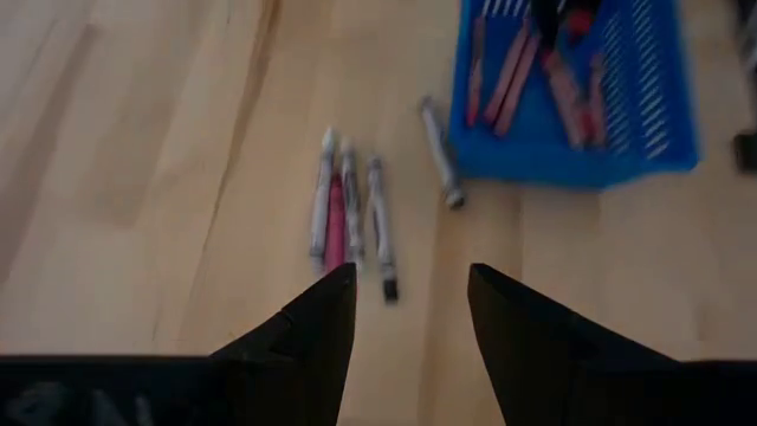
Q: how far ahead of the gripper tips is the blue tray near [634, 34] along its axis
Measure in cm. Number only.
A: 15.6
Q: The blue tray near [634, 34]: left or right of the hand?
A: right
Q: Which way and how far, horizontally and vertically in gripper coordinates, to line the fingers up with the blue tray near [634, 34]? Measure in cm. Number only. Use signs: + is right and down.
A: [14.2, -8.0]
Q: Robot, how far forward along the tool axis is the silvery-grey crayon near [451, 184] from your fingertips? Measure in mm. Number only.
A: 125
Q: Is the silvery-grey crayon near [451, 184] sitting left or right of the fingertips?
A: right
